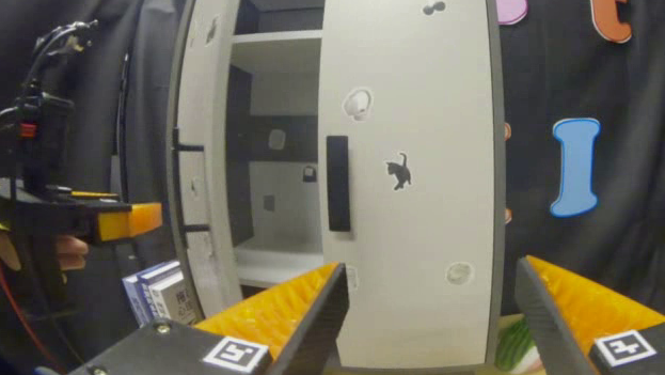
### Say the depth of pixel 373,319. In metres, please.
0.524 metres

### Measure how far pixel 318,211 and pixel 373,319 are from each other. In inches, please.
14.4 inches

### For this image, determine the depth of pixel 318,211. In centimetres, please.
82.7 centimetres

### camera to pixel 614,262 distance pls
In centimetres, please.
77.1 centimetres

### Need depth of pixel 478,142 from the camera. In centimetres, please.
45.1 centimetres

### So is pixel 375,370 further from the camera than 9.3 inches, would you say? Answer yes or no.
yes

